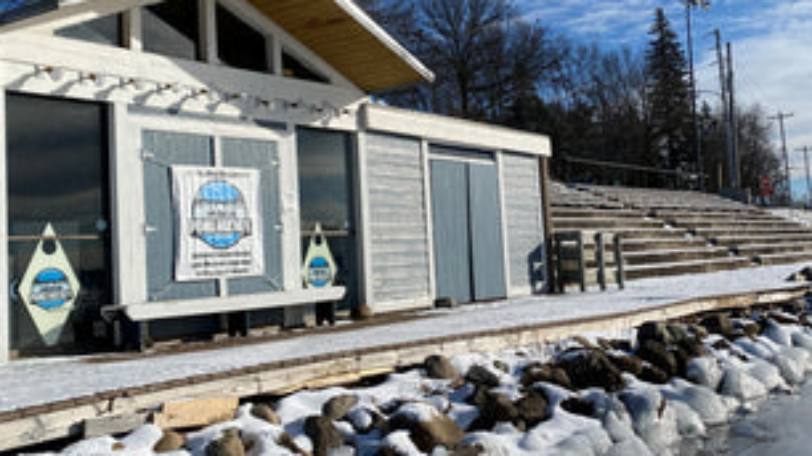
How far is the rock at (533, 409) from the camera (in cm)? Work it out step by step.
Edges: (529, 389), (529, 428)
True span ≈ 26.5 cm
Span in the image = 428 − 389 = 39 px
Focal length ≈ 900 px
Depth = focal length × true span ÷ span in the image = 900 × 26.5 ÷ 39 = 611.5 cm
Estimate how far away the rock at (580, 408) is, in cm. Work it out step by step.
Edges: (559, 402), (595, 409)
True span ≈ 25.4 cm
Span in the image = √((595 − 559)² + (409 − 402)²) = 37 px
Depth = focal length × true span ÷ span in the image = 900 × 25.4 ÷ 37 = 617.8 cm
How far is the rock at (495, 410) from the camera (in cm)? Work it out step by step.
Edges: (472, 421), (515, 421)
True span ≈ 28.2 cm
Span in the image = 515 − 472 = 43 px
Depth = focal length × true span ÷ span in the image = 900 × 28.2 ÷ 43 = 590.2 cm
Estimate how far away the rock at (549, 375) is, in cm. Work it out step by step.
Edges: (520, 376), (569, 381)
True span ≈ 37.4 cm
Span in the image = √((569 − 520)² + (381 − 376)²) = 49 px
Depth = focal length × true span ÷ span in the image = 900 × 37.4 ÷ 49 = 686.9 cm
